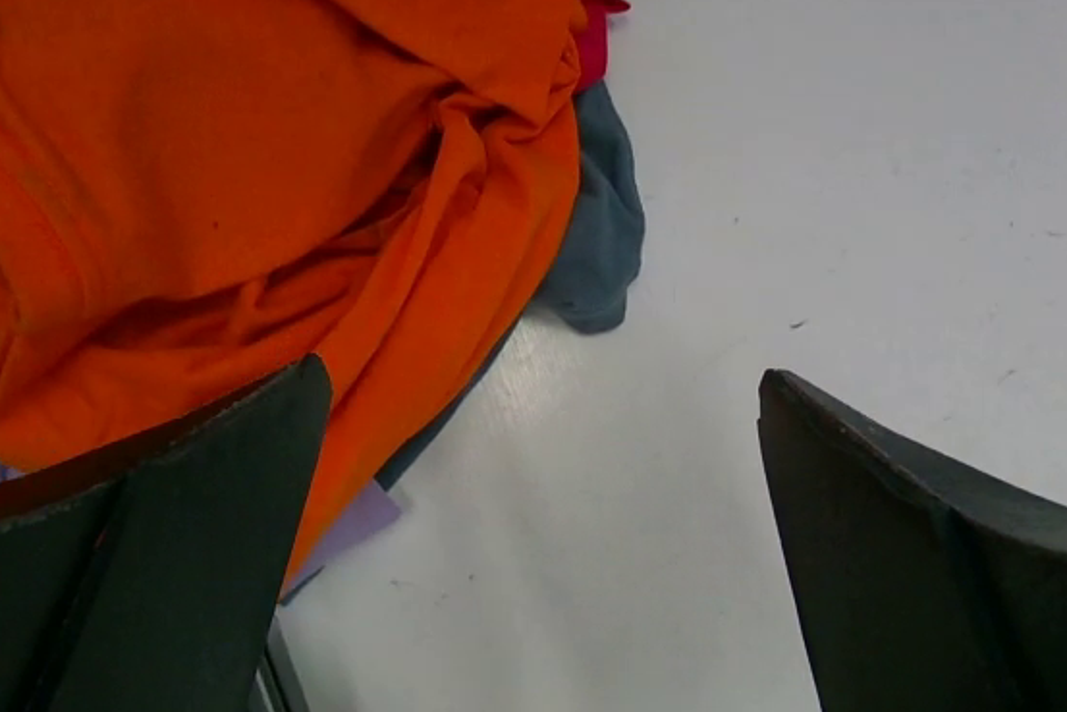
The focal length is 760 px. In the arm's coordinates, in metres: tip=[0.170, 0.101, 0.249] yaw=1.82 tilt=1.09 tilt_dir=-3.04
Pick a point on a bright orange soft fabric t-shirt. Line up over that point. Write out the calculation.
Bright orange soft fabric t-shirt: at (267, 128)
Spot straight below the gripper: (434, 414)
Error right in the picture ≈ -0.070 m
Error up in the picture ≈ 0.088 m
Picture right, in the arm's axes = (cos(yaw), sin(yaw)) = (cos(1.82), sin(1.82)) = (-0.247, 0.969)
Picture up, in the arm's axes = (-sin(yaw), cos(yaw)) = (-0.969, -0.247)
Move = error right · picture right + error up · picture up = -0.070 · (-0.247, 0.969) + 0.088 · (-0.969, -0.247) = (-0.068, -0.090) m
New position = tip + move = (0.170, 0.101) + (-0.068, -0.090) = (0.102, 0.011) m
Length of the move = √((-0.068)² + (-0.090)²) = 0.113 m
Lined up to begin with (within 0.02 m)? 0.113 ≥ 0.02, so no
